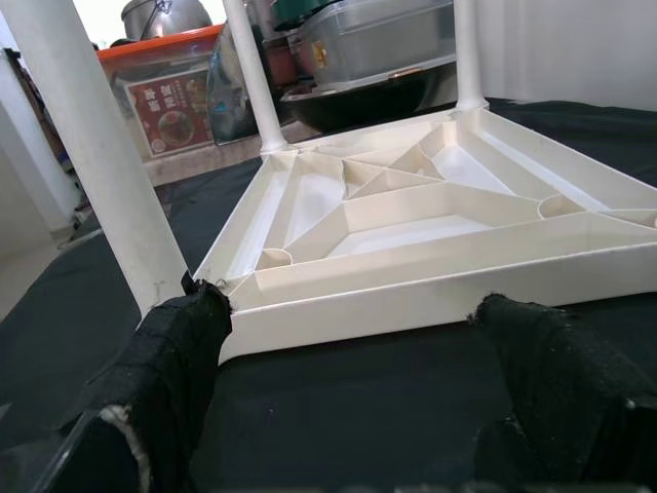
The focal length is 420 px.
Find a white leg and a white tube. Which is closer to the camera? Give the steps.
White leg: at (468, 76), depth ≈ 61.7 cm
White tube: at (46, 28), depth ≈ 16.3 cm
Comparison: 16.3 < 61.7
Answer: white tube
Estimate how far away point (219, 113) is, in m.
1.04
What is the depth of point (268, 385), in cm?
23.1
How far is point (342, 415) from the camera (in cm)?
20.2
